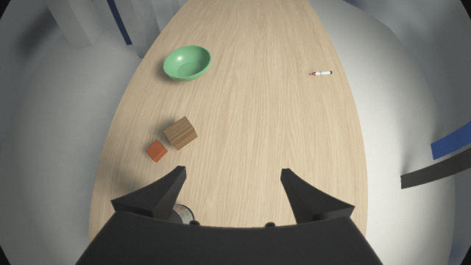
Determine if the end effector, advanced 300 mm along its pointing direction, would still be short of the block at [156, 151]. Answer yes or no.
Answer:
no
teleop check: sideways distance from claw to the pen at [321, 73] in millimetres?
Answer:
right by 245 mm
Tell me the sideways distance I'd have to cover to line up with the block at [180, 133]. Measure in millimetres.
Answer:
left by 91 mm
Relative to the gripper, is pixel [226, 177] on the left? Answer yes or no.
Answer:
yes
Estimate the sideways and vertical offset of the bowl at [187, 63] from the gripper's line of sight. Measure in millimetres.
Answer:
left by 123 mm; up by 139 mm
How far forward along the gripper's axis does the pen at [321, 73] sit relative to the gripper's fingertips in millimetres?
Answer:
about 302 mm
